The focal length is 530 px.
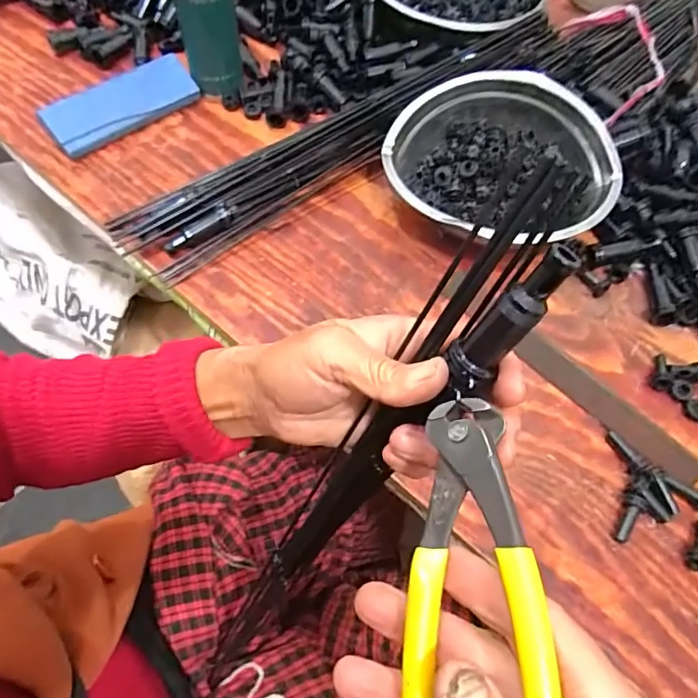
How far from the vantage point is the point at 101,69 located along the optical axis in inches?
25.84

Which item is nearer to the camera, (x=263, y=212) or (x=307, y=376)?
(x=307, y=376)

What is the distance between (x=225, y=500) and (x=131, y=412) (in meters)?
0.235

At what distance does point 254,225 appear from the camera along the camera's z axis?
0.540 metres

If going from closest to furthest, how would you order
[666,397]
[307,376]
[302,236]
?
[307,376] → [666,397] → [302,236]

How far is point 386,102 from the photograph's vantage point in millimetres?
587

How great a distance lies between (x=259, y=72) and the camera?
0.656 m

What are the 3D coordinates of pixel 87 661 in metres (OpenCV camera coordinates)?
(-0.182, 0.218, 0.362)

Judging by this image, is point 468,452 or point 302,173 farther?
point 302,173

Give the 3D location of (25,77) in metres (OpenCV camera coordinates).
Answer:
(-0.382, -0.318, 0.654)

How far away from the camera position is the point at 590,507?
16.43 inches

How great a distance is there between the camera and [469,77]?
1.787 ft

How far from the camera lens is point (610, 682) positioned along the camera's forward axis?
160 millimetres

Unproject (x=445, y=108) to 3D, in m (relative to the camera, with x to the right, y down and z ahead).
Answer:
(0.098, -0.244, 0.557)

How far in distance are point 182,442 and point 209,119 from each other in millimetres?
456

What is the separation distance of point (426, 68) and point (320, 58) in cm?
12.5

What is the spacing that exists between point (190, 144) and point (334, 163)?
0.167m

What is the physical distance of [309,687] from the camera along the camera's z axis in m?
0.466

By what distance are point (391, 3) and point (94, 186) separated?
0.406 meters

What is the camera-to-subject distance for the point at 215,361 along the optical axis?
0.300 m

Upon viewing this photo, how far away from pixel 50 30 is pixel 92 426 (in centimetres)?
62.1

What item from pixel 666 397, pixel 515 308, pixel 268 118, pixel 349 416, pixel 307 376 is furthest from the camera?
pixel 268 118

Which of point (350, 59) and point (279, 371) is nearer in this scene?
point (279, 371)
